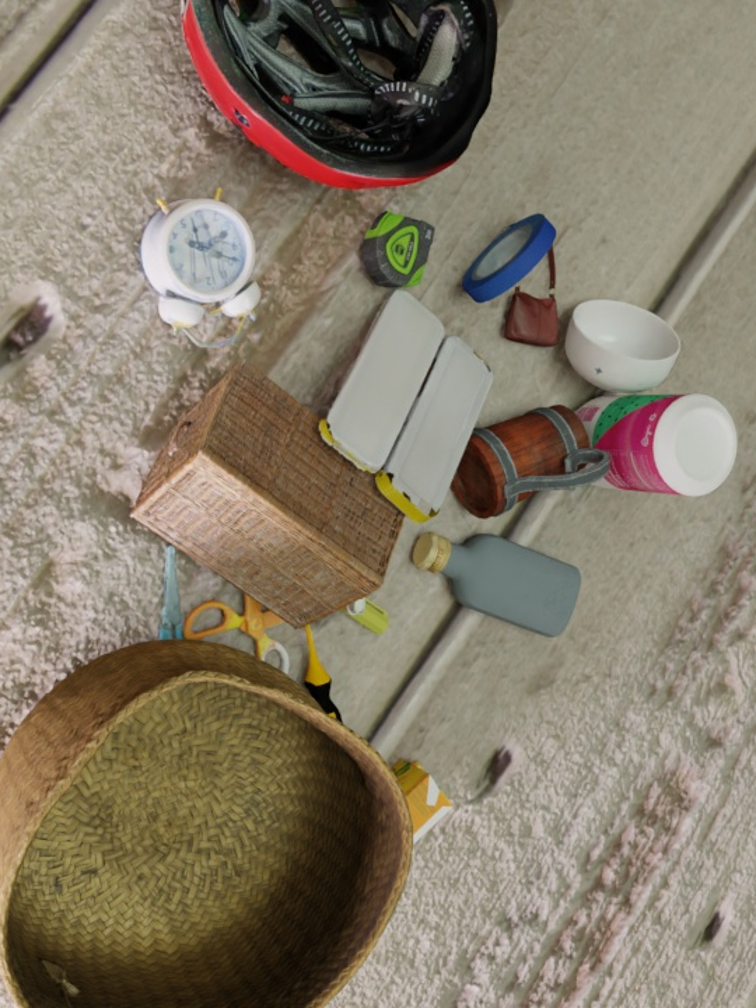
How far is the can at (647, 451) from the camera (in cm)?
116.9
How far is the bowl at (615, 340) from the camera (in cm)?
119.6
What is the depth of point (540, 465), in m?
1.11
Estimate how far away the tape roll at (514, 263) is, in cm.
114.0
